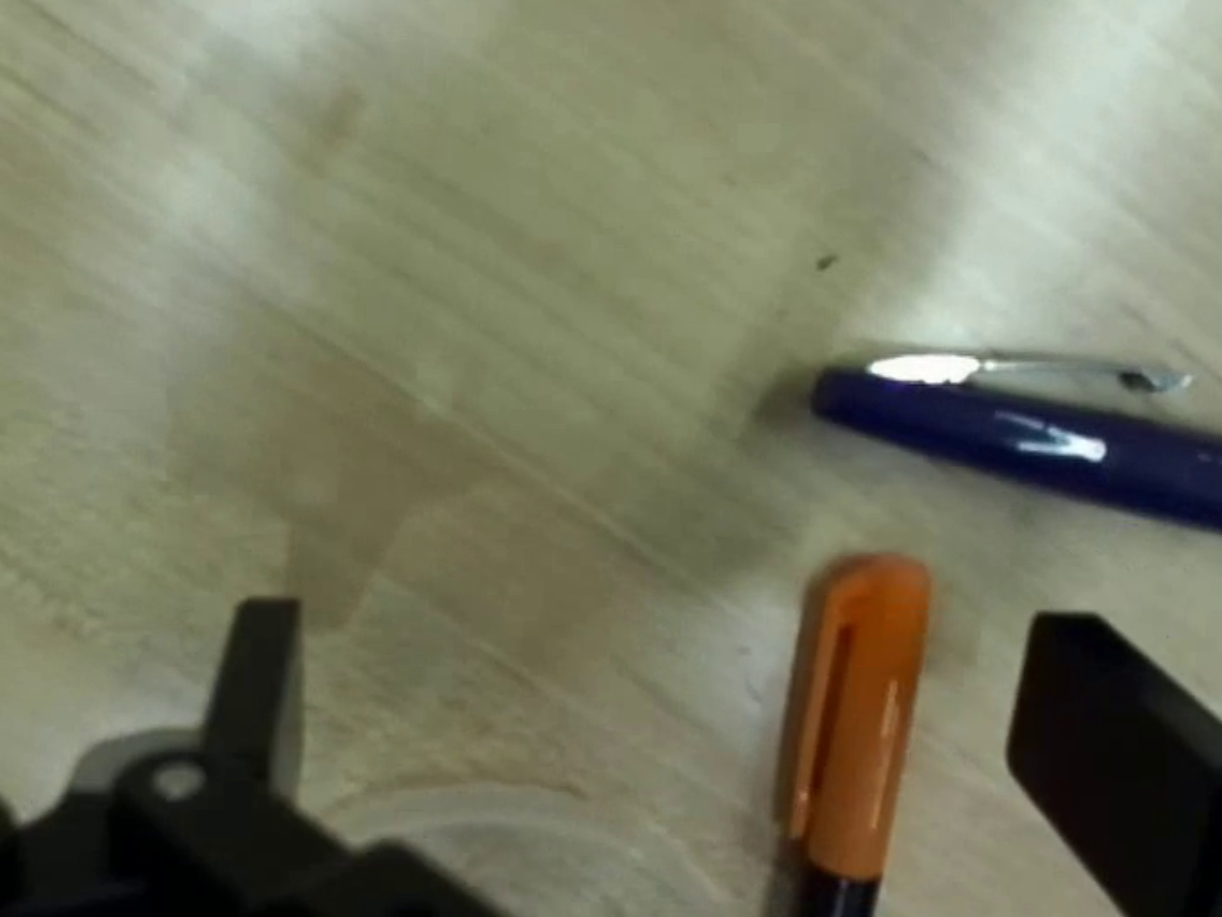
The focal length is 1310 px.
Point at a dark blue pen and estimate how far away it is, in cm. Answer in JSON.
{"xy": [1212, 483], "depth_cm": 15.6}
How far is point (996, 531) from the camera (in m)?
0.168
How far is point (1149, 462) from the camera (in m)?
0.155
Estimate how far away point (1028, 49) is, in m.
0.153
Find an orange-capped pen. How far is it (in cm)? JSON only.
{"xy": [860, 726], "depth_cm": 17.0}
